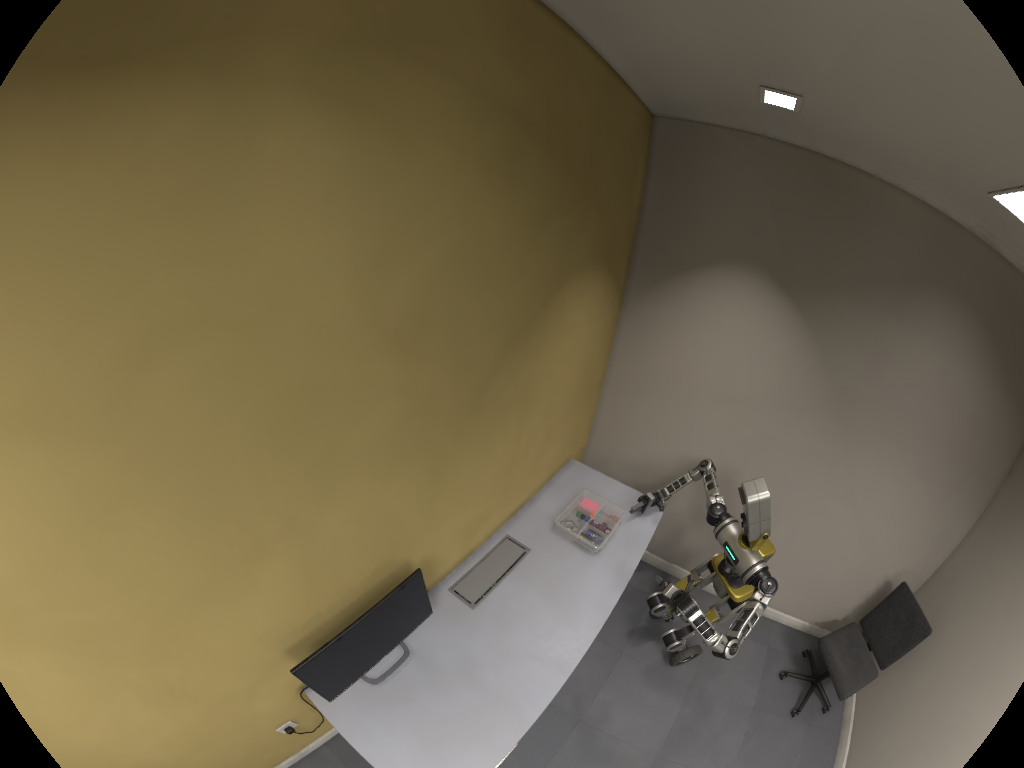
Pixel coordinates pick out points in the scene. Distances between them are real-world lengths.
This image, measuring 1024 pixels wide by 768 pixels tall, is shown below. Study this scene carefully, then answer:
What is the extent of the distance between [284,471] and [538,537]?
124.2 centimetres

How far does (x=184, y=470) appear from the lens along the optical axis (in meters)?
0.39

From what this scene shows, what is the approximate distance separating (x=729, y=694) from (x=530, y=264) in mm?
2554

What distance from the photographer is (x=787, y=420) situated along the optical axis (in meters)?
1.43

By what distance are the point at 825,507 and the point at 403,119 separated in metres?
2.43

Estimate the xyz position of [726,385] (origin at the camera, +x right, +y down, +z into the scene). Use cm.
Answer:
(109.5, 0.8, 159.7)

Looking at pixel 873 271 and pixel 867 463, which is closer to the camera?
pixel 873 271

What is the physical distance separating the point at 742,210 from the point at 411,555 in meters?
1.95

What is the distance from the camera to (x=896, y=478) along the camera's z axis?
105.1 cm

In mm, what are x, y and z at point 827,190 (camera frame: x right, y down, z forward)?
(1401, -859, 971)

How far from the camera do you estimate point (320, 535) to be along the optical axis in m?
0.69

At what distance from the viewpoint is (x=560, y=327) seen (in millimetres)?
1298

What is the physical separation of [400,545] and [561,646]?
28.24 inches

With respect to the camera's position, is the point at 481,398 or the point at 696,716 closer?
the point at 481,398

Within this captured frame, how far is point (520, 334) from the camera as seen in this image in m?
1.09

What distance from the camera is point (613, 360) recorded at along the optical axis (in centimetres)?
195.4

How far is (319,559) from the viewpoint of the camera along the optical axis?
2.306 feet

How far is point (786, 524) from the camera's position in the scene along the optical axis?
5.068 ft

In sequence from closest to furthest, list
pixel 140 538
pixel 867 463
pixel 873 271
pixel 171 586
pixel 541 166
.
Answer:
pixel 140 538, pixel 171 586, pixel 541 166, pixel 873 271, pixel 867 463

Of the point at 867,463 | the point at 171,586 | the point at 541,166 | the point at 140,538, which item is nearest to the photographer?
the point at 140,538

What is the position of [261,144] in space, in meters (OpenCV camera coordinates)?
(-0.346, -0.331, 0.328)

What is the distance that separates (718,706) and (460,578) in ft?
5.86

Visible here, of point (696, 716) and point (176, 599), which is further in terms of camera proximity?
point (696, 716)
